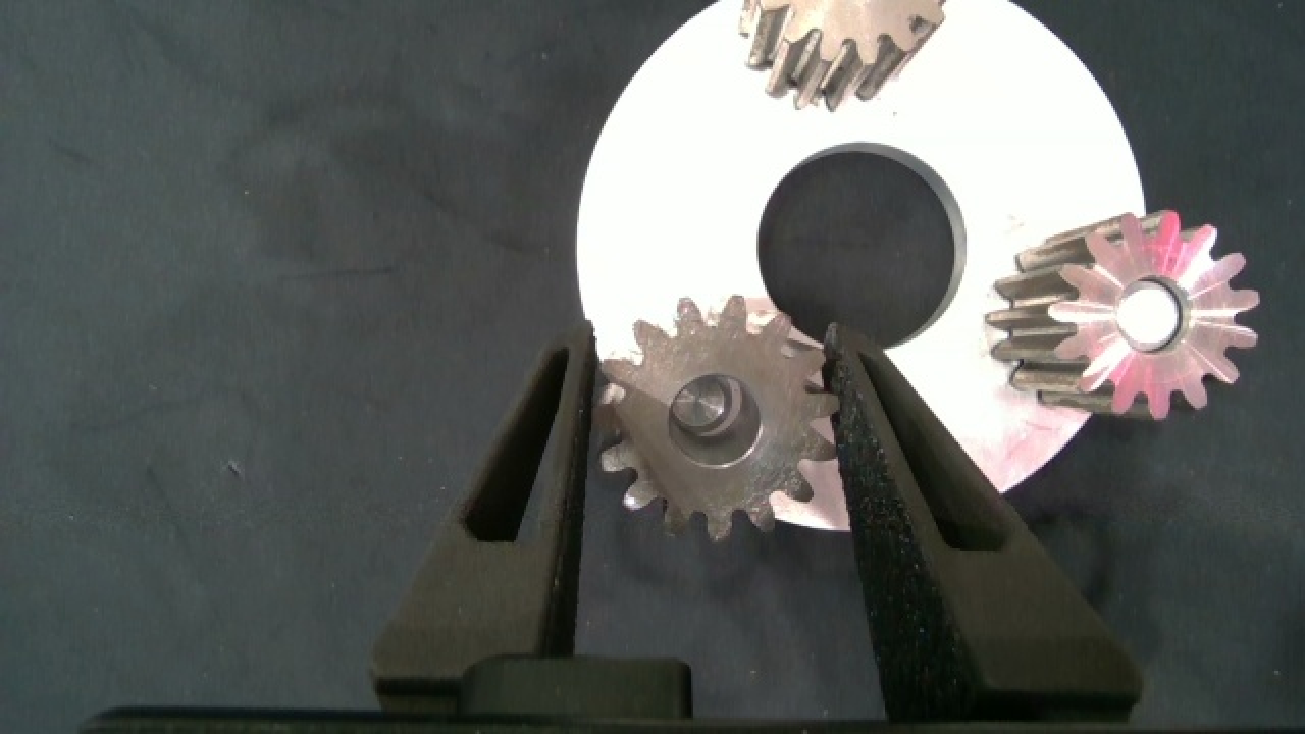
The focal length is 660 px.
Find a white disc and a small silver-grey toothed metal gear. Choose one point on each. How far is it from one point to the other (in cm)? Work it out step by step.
White disc: at (994, 119), depth ~ 15.3 cm
Small silver-grey toothed metal gear: at (718, 404), depth ~ 11.8 cm
Offset across the image ~ 9.4 cm
Depth offset = 15.3 - 11.8 = 3.5 cm
Distance = sqrt(offset across the image**2 + depth offset**2) = sqrt(9.4**2 + 3.5**2) = 10.0 cm
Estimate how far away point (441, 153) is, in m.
0.163
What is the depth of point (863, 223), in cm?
16.2
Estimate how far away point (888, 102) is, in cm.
15.3
